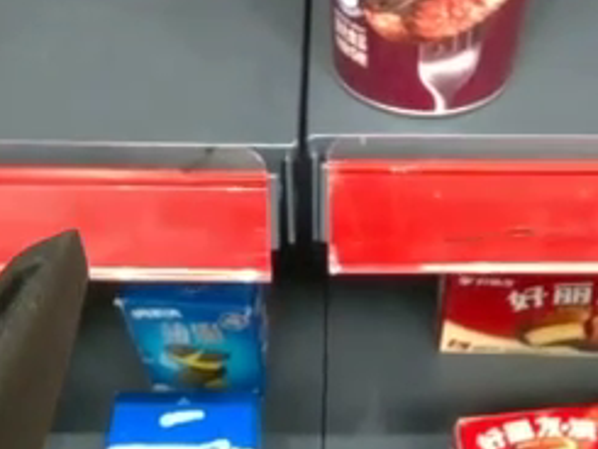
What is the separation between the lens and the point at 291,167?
283 millimetres

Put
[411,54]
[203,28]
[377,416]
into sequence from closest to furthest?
1. [411,54]
2. [203,28]
3. [377,416]

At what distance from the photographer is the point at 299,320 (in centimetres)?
74.4

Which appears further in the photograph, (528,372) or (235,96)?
(528,372)

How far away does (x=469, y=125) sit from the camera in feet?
0.90

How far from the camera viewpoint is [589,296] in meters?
0.64

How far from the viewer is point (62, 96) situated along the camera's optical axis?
300 millimetres

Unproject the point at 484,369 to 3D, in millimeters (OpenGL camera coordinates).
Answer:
(165, -130, -698)

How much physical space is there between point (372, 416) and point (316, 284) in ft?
0.48

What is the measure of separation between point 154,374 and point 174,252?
413mm

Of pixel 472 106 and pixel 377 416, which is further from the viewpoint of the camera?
pixel 377 416

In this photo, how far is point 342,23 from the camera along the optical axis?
271mm

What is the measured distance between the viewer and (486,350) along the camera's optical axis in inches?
27.79

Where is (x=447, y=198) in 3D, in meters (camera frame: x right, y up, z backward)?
(0.051, 0.008, -0.274)

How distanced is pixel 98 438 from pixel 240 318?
19.1 cm

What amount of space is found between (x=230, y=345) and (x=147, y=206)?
36.5 centimetres

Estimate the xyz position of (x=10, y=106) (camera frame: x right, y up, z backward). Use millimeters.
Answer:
(-103, 42, -297)

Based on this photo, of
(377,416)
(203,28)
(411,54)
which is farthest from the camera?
(377,416)

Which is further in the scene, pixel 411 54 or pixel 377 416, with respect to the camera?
pixel 377 416

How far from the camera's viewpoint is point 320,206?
0.28 m

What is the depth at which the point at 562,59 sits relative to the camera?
0.964 ft

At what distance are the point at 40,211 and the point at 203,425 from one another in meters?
0.29

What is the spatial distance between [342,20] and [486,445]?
0.35 m
